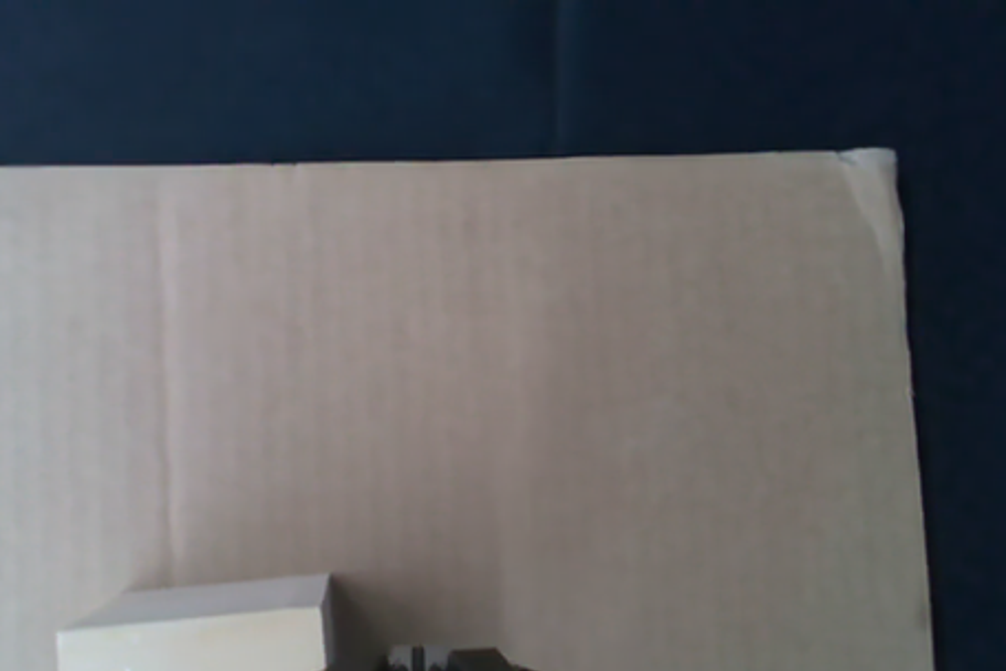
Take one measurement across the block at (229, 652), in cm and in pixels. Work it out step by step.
Real size: about 6.1 cm
Edges: (59, 669), (332, 643)
Apparent size = sqrt((332 - 59)^2 + (669 - 643)^2) = 274 px
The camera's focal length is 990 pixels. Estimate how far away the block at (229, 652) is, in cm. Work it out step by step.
Distance = focal length * real size / apparent size = 990 * 6.1 / 274 = 22.0 cm
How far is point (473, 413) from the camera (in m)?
0.298
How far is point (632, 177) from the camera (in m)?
0.307
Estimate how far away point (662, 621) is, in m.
0.298
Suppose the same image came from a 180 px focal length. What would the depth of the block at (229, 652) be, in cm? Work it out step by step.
Distance = focal length * real size / apparent size = 180 * 6.1 / 274 = 4.0 cm
